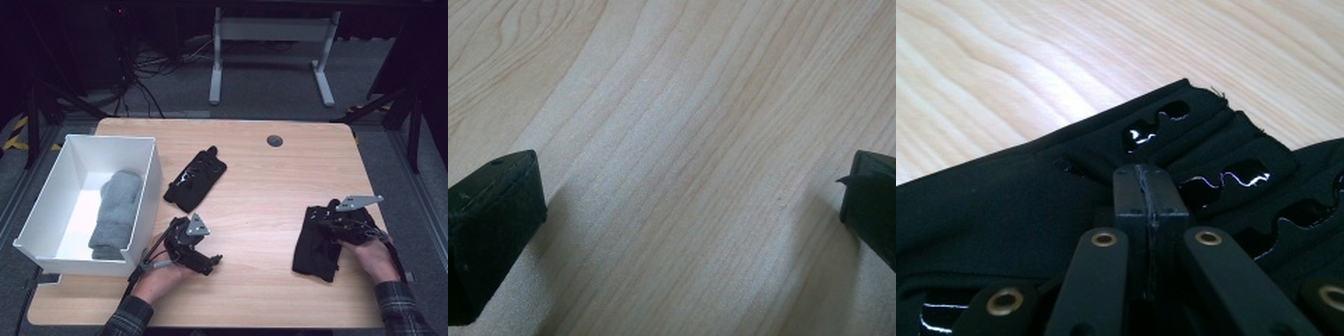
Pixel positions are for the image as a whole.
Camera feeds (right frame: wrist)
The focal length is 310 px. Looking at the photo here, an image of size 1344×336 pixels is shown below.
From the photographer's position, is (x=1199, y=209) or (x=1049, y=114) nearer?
(x=1199, y=209)

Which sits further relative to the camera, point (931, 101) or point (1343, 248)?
point (931, 101)

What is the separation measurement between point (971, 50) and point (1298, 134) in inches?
6.17

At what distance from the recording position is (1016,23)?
156mm

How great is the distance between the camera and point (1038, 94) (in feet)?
0.453

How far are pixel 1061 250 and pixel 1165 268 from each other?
3.3 cm

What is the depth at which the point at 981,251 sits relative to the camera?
91 mm

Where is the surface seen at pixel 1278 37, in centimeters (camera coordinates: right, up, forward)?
(8.0, 6.6, 15.4)

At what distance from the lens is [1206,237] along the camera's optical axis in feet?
0.232

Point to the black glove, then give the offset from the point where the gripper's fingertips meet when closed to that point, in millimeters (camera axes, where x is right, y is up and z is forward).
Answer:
(990, 210), offset (-47, -7, -18)

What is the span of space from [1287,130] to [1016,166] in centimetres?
11.2

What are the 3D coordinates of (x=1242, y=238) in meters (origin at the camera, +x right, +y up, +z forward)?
(0.037, -0.021, 0.092)

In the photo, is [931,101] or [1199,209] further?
[931,101]

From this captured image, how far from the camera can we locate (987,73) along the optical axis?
0.468ft

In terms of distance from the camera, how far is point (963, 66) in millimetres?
144

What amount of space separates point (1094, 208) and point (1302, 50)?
13.2 cm

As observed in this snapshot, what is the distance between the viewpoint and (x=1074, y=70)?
14.4cm

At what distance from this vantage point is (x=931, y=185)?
97 millimetres
